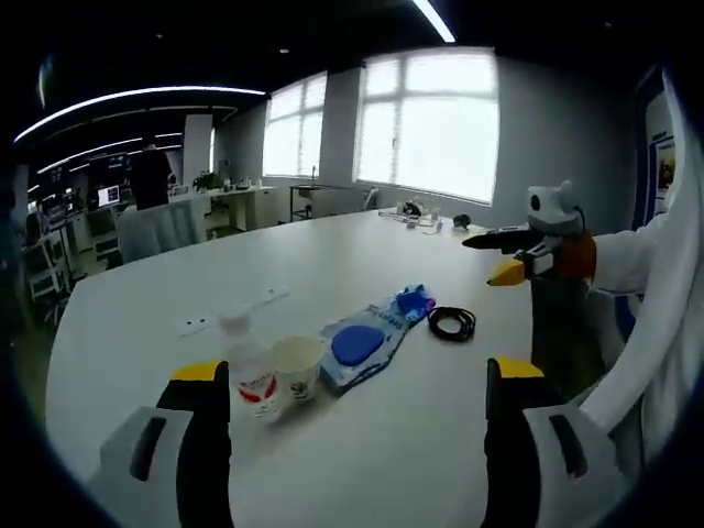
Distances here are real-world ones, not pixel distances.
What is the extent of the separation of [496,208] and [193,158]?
237.02 inches

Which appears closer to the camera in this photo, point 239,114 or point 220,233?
point 220,233

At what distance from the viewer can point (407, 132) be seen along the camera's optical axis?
2.309 metres

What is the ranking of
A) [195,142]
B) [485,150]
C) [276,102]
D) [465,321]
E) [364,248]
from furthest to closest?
[195,142] > [276,102] > [485,150] > [364,248] > [465,321]

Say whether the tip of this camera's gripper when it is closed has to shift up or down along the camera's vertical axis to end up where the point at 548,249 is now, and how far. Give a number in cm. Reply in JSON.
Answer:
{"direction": "up", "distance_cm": 6.5}

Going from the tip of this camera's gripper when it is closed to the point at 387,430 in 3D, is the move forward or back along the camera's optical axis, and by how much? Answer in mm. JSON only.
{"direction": "forward", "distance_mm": 125}

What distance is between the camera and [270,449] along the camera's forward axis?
0.202m

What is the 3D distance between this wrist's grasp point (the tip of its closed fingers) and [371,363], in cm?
26.9

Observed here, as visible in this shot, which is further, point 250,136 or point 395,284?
point 250,136

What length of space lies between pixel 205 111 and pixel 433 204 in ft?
18.591

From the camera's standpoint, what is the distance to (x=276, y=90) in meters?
3.480

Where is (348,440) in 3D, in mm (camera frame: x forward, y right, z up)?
(233, -13, -231)

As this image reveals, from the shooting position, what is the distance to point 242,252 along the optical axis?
0.792 metres

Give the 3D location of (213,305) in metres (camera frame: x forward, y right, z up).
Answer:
(0.473, -0.348, -0.107)

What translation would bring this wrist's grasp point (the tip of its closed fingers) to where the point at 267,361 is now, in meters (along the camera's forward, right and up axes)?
(0.096, -0.096, -0.058)

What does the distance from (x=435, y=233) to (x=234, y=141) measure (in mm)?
5821

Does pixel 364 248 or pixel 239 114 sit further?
pixel 239 114

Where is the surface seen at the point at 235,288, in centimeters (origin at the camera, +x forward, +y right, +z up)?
(55.4, -32.6, -7.4)

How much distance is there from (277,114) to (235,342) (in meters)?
4.695

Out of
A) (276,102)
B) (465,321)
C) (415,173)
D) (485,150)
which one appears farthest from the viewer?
(276,102)

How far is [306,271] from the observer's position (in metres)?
0.694

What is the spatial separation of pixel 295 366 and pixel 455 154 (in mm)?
2417

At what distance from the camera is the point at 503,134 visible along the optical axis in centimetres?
162.9

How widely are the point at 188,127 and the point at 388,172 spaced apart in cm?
495.7

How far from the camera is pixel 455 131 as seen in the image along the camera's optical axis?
6.429 feet

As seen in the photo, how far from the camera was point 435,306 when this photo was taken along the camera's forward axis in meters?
0.553

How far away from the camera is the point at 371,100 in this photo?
2.448 m
